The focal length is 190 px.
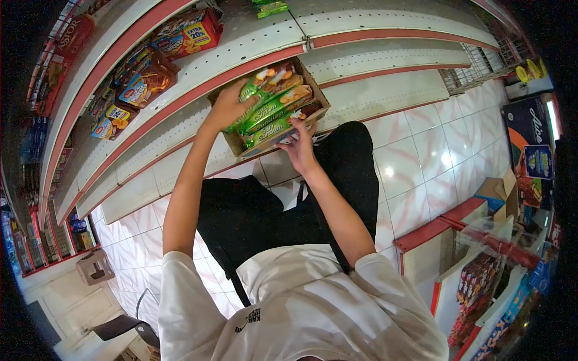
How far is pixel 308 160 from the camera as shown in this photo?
1.347ft

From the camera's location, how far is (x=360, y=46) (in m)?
0.457

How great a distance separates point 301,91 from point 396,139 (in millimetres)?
739

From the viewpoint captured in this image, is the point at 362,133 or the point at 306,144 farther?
the point at 362,133

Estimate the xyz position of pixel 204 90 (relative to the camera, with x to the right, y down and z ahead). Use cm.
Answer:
(-15.7, -17.7, 30.5)

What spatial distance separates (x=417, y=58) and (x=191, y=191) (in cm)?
83.1

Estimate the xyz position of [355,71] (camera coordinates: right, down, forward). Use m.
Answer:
(0.222, -0.347, 0.475)

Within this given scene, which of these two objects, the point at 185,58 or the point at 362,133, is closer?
the point at 185,58

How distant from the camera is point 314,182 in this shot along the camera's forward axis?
415mm

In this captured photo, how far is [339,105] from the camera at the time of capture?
0.759 m

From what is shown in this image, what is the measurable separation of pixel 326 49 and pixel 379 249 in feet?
3.519

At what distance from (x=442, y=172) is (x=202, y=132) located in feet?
4.334

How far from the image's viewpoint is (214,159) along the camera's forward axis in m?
0.831

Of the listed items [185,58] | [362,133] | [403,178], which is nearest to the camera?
[185,58]

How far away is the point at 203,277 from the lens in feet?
3.309

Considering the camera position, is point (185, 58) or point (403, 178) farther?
point (403, 178)

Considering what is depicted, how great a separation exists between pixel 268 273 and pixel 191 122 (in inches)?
20.44

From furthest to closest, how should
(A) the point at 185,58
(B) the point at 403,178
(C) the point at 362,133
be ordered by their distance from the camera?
(B) the point at 403,178 → (C) the point at 362,133 → (A) the point at 185,58

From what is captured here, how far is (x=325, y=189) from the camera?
40.5 centimetres

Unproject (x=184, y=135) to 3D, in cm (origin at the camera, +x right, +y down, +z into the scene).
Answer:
(-33.9, -15.8, 54.9)

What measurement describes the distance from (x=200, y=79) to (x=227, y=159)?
58.1 cm

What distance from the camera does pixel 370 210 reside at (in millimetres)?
474

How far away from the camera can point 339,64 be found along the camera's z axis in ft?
1.554
